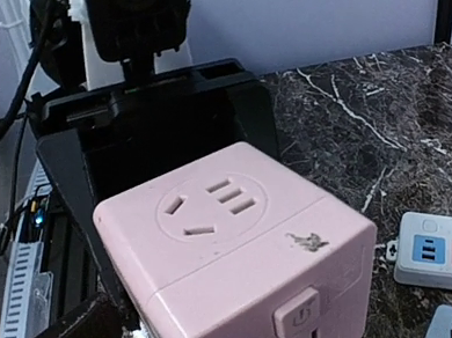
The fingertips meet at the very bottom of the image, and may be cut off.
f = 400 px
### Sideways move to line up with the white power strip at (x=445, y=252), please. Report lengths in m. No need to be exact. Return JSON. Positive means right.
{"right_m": 0.16}

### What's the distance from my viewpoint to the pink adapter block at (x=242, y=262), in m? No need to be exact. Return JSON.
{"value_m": 0.09}

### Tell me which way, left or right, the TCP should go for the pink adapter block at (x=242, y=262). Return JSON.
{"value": "left"}

